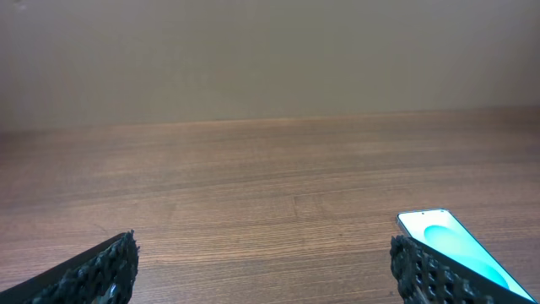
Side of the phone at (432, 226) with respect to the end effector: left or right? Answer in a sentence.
From the hand's current position, the phone at (432, 226) is to the right.
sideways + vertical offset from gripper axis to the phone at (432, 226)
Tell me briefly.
Go 195 mm right and 151 mm down.
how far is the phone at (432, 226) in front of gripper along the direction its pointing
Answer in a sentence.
The gripper's remaining advance to be level with the phone at (432, 226) is 183 mm.
